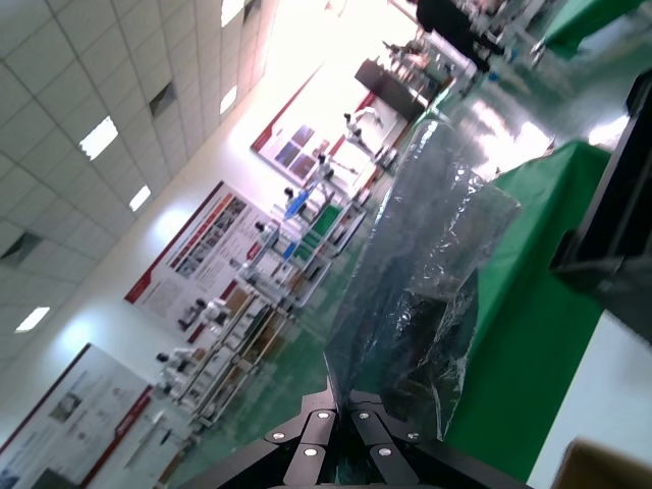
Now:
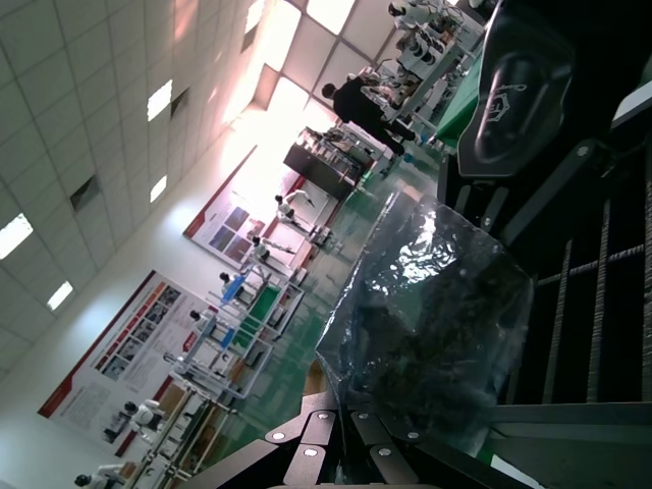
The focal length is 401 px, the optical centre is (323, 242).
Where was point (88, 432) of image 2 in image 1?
[164, 320]
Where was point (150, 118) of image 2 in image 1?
[223, 23]
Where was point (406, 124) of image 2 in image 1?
[496, 37]
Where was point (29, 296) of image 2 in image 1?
[114, 196]
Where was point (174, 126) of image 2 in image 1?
[246, 33]
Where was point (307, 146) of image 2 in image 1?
[379, 61]
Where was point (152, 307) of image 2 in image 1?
[220, 215]
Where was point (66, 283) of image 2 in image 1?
[145, 187]
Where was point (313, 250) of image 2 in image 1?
[377, 171]
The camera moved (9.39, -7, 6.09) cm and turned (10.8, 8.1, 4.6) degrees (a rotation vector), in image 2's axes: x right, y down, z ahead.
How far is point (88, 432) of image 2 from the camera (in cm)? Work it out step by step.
Same point in image 1: (164, 320)
Lens distortion: small
With the camera's turn undone = (164, 320) rotated by (-10.8, -8.1, -4.6) degrees = (92, 429)
Shift in x = 92 - 88 = 4 px, too small to triangulate
Depth ≈ 709.3 cm
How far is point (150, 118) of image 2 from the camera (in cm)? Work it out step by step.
Same point in image 1: (223, 23)
Lens distortion: small
With the camera's turn undone = (223, 23) rotated by (-10.8, -8.1, -4.6) degrees = (157, 116)
Shift in x = 157 - 150 = 7 px, too small to triangulate
Depth ≈ 629.5 cm
